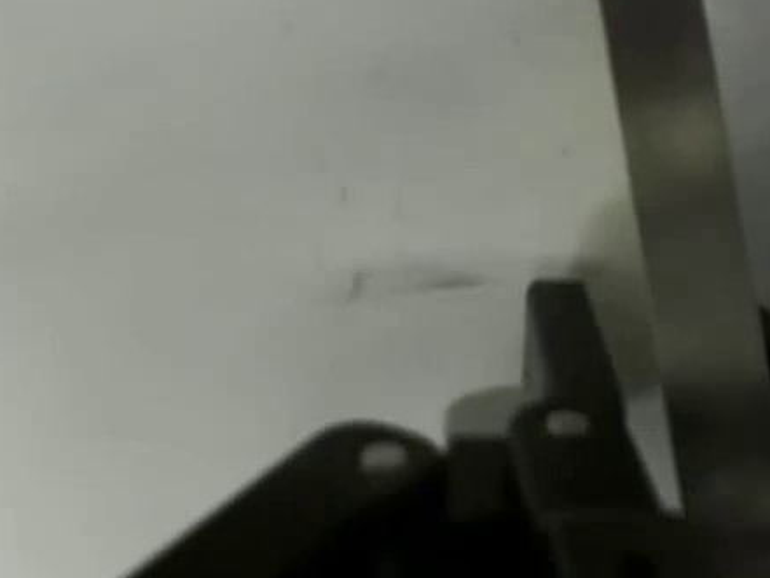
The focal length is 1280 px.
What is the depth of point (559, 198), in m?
0.19
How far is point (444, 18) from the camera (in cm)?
19.3
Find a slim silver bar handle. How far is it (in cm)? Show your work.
Location: (662, 21)
Opposite edges: (639, 237), (740, 220)
Span in the image = sqrt((740 - 639)**2 + (237 - 220)**2) = 102 px
Actual span ~ 1.2 cm
Distance = focal length * actual span / span in the image = 1280 * 1.2 / 102 = 15.1 cm
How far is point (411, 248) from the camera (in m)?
0.19
